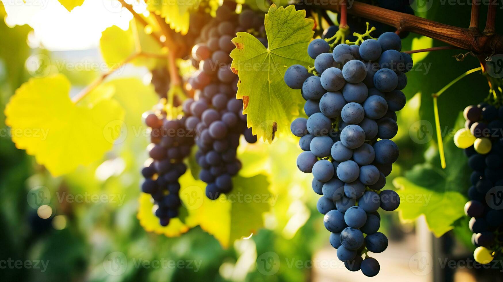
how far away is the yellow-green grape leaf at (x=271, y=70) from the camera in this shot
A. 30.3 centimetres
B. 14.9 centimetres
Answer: A. 30.3 centimetres
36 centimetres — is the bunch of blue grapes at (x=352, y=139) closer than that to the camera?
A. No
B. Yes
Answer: B. Yes
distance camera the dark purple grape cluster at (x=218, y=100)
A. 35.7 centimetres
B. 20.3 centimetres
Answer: A. 35.7 centimetres
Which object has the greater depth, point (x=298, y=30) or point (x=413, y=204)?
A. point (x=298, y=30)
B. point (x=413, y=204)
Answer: B. point (x=413, y=204)
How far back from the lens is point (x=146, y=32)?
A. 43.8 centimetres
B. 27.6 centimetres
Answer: A. 43.8 centimetres
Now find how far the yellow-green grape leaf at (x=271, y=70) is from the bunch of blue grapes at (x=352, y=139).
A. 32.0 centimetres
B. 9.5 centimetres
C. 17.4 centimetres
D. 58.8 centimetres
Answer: B. 9.5 centimetres
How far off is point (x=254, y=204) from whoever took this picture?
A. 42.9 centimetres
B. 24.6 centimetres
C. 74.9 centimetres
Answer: A. 42.9 centimetres
